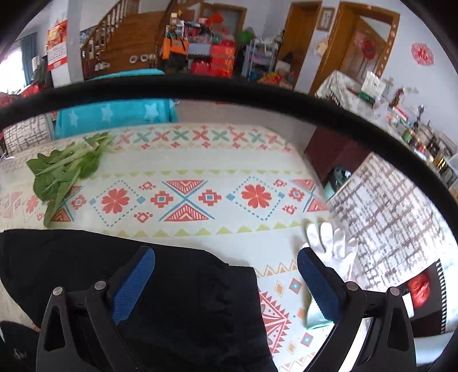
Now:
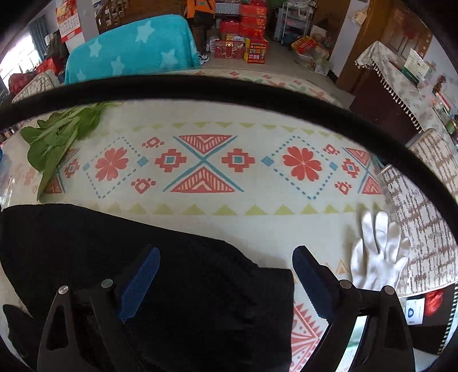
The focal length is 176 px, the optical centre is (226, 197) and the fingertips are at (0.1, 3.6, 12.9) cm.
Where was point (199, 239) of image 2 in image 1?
[186, 249]
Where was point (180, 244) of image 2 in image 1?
[175, 254]
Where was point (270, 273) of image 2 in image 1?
[238, 269]
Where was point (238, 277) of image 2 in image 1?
[216, 272]
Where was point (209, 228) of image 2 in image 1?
[193, 243]
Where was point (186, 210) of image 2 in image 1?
[177, 233]
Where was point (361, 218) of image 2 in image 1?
[306, 229]
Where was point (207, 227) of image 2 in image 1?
[191, 243]
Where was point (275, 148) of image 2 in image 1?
[235, 187]
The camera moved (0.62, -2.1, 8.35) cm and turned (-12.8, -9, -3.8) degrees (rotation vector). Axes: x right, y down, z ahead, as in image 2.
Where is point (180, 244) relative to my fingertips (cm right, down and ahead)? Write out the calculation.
In image 1: (175, 254)
Lens distortion: too large to triangulate
Depth by eye ≈ 14.6 cm
Right of the camera ≈ -4.0 cm
Down from the camera ≈ 4.1 cm
From the fingertips = (right, down, depth) - fingertips = (-4.0, 4.1, 14.6) - (0.1, 3.6, 12.9) = (-4.1, 0.5, 1.7) cm
Between the fingers? no
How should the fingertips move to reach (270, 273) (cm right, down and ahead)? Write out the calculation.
In image 1: (238, 269)
Lens distortion: small
Without the rotation = (238, 269) rotated by (12.8, 9, 3.8) degrees = (261, 229)
Shift in y = 229 - 273 = -44 px
Pixels from centre = 229 - 197 = 32 px
Depth = (focal length · move down - pixels from centre · move ahead) / shift = (176 · (-2.1) - 32 · 8.35) / (-44) = (-369.6 - 267.2) / (-44) = -636.8 / (-44) = 14.5 cm
Right of the camera ≈ 4.0 cm
Down from the camera ≈ 6.9 cm
From the fingertips = (right, down, depth) - fingertips = (4.0, 6.9, 14.5) - (0.1, 3.6, 12.9) = (3.9, 3.3, 1.6) cm
Between the fingers? no
